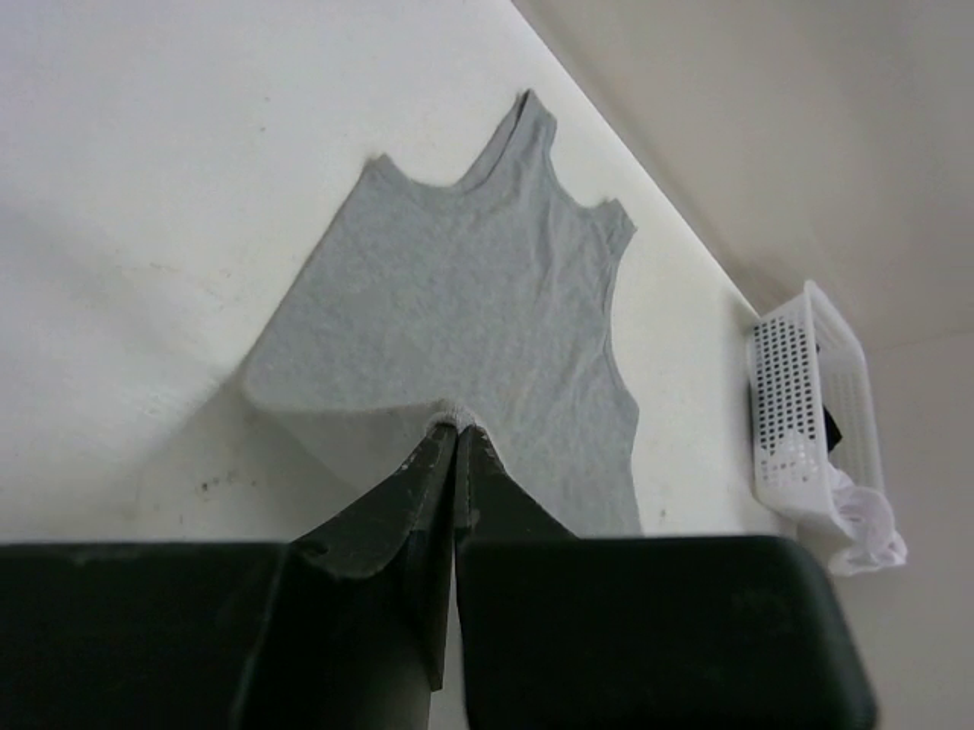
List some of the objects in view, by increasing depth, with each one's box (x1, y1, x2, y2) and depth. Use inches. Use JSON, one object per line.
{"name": "white cloth", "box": [828, 464, 907, 576], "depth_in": 28.2}
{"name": "white plastic basket", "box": [747, 281, 884, 531], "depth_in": 31.0}
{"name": "black item", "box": [823, 406, 843, 453], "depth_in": 34.8}

